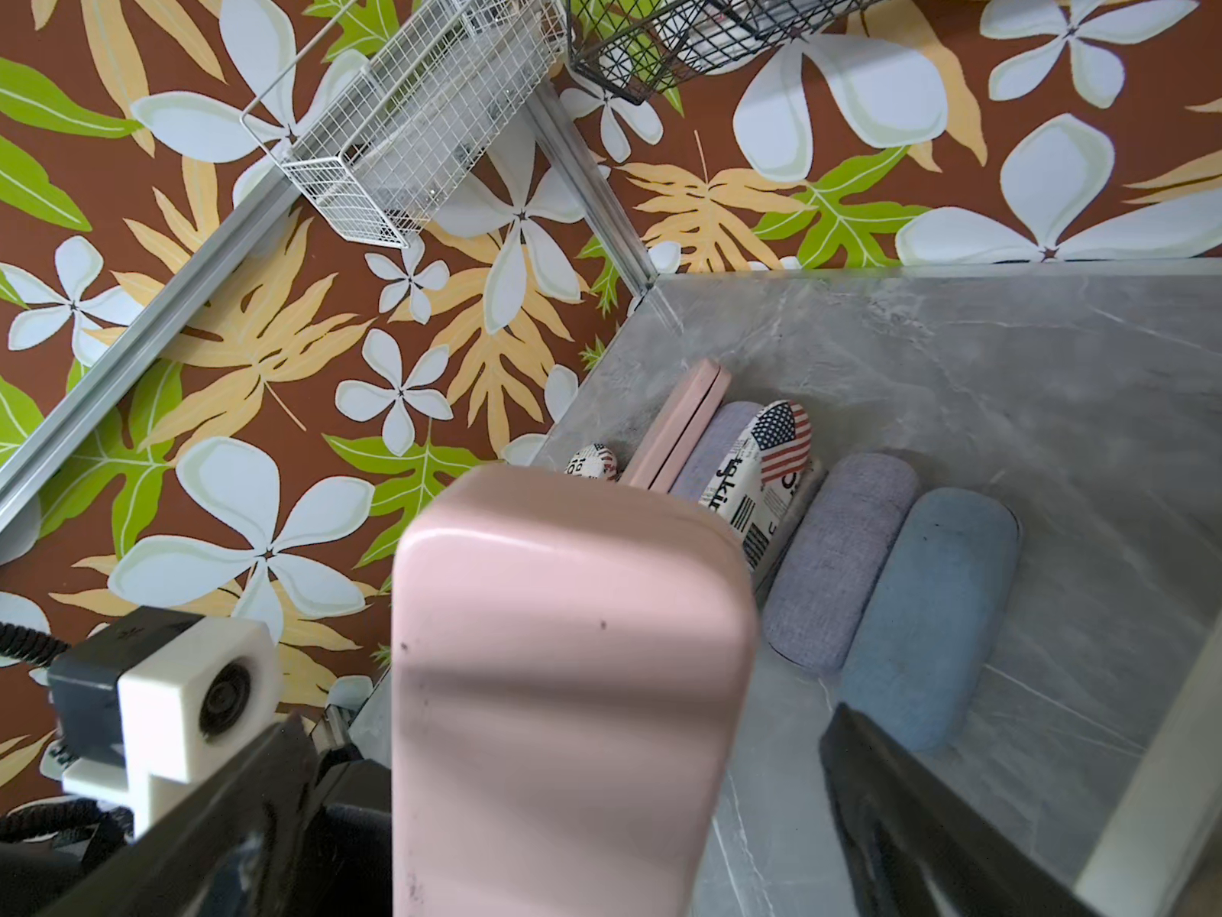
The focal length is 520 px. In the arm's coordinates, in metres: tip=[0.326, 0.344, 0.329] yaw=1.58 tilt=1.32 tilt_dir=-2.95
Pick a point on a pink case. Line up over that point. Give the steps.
Pink case: at (689, 409)
Spot straight below the gripper: (554, 751)
Offset right in the picture: about -0.012 m, ignoring height (the point only appears right of the landing spot because of the viewpoint)
Offset up in the picture: about 0.320 m
Picture right, in the arm's axes = (cos(yaw), sin(yaw)) = (cos(1.58), sin(1.58)) = (-0.009, 1.000)
Picture up, in the arm's axes = (-sin(yaw), cos(yaw)) = (-1.000, -0.009)
Move = offset right * picture right + offset up * picture up = -0.012 * (-0.009, 1.000) + 0.320 * (-1.000, -0.009) = (-0.320, -0.015) m
Target = tip + move = (0.326, 0.344) + (-0.320, -0.015) = (0.006, 0.329) m
Length of the move = sqrt((-0.320)^2 + (-0.015)^2) = 0.320 m
Already lined up (within 0.02 m)? 0.320 >= 0.02, so no
